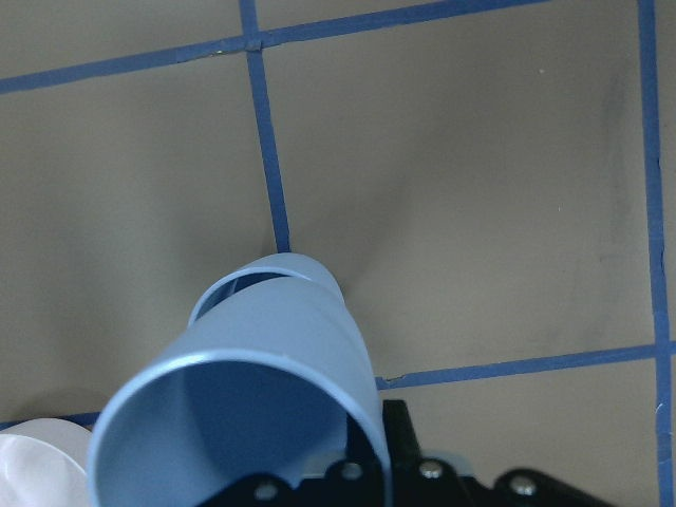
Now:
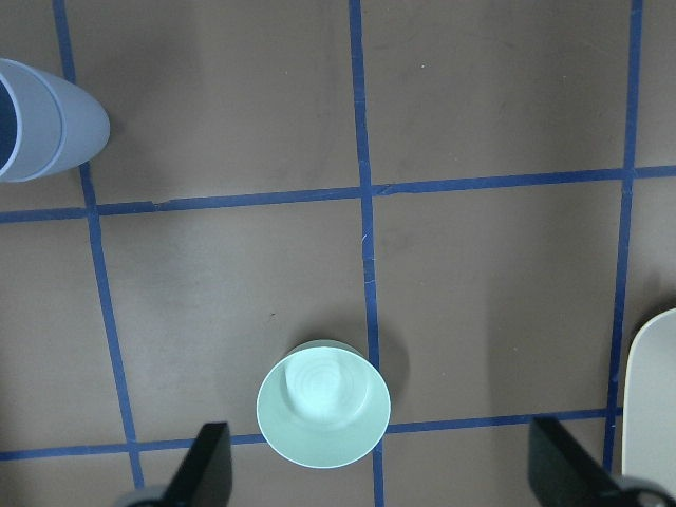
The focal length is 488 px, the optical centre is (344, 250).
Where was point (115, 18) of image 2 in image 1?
[341, 160]
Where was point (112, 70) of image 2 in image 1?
[336, 222]
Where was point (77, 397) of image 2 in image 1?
out of view
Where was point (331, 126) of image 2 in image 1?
[617, 271]
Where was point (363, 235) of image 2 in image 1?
[658, 403]
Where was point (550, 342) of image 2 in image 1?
out of view
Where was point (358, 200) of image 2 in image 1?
[651, 361]
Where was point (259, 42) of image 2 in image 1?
[525, 175]
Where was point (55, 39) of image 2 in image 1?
[266, 191]
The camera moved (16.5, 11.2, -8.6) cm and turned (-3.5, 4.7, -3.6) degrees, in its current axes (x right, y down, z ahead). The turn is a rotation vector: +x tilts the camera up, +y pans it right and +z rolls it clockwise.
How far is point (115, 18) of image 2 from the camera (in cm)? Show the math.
Same point in image 1: (341, 160)
Lens distortion: small
Without the rotation = (341, 160) rotated by (3.5, -4.7, 3.6) degrees = (307, 127)
Disparity in x = 307 - 115 = 192 px
Pixels from centre = 307 - 344 = -37 px
Depth = (focal length * move right - pixels from centre * move ahead) / disparity = (488 * 16.5 - (-37) * (-8.6)) / 192 = (8052 - 318.2) / 192 = 7733.8 / 192 = 40.3 cm
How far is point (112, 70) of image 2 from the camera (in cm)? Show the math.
Same point in image 1: (336, 222)
Lens distortion: small
Without the rotation = (336, 222) rotated by (3.5, -4.7, 3.6) degrees = (298, 190)
Disparity in x = 298 - 112 = 186 px
Pixels from centre = 298 - 344 = -46 px
Depth = (focal length * move right - pixels from centre * move ahead) / disparity = (488 * 16.5 - (-46) * (-8.6)) / 186 = (8052 - 395.6) / 186 = 7656.4 / 186 = 41.2 cm
